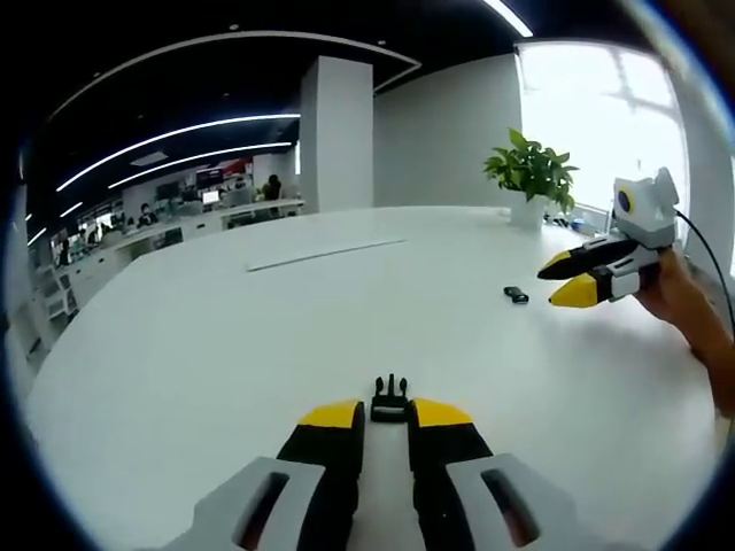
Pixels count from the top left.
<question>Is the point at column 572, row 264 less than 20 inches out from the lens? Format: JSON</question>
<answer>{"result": true}</answer>
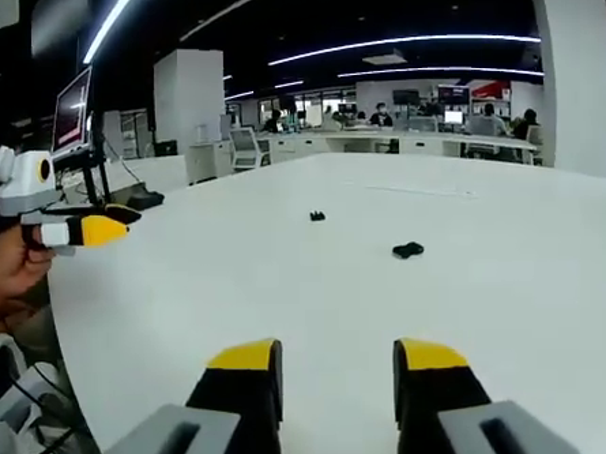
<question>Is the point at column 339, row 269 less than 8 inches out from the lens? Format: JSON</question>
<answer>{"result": false}</answer>
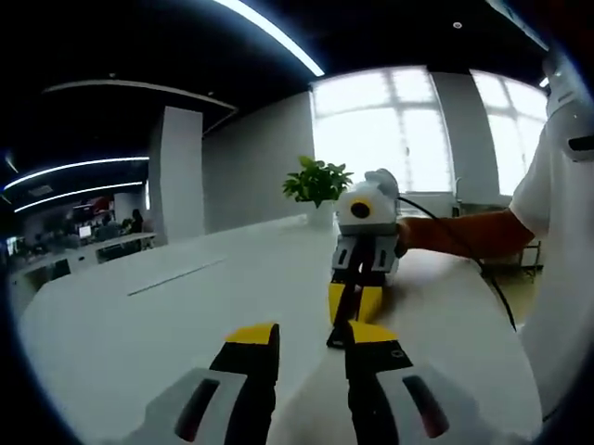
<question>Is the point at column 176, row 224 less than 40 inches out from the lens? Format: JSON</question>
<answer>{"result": false}</answer>
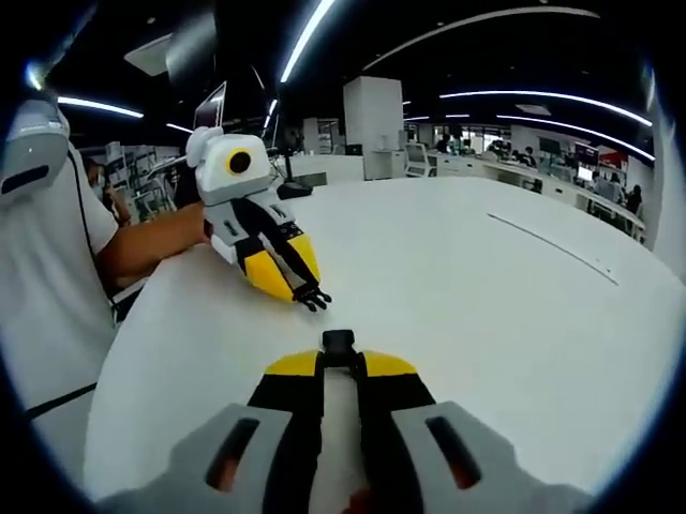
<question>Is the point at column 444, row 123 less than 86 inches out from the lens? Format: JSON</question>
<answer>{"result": false}</answer>
